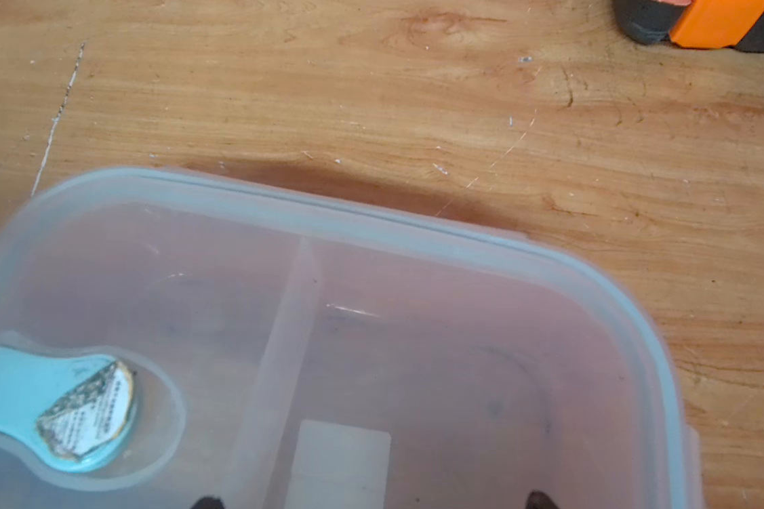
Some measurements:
With the gripper opened to 10 mm, will the white sticker @ 87,416 fit between the fingers? Answer yes or no. No.
